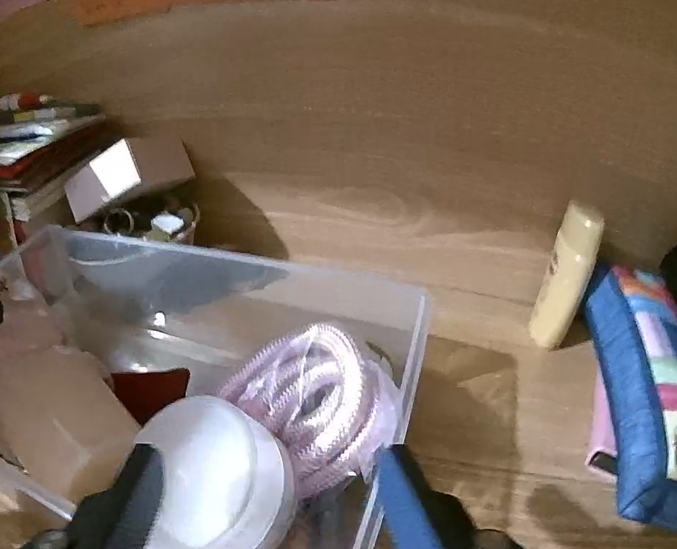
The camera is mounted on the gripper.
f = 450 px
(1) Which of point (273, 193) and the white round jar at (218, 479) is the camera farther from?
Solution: Point (273, 193)
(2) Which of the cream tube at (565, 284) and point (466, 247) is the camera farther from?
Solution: Point (466, 247)
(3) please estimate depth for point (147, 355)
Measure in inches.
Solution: 10.6 inches
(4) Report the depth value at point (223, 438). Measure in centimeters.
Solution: 13.6 centimeters
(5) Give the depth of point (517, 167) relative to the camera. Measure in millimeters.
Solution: 287 millimeters
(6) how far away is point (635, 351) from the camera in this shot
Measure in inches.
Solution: 8.1 inches
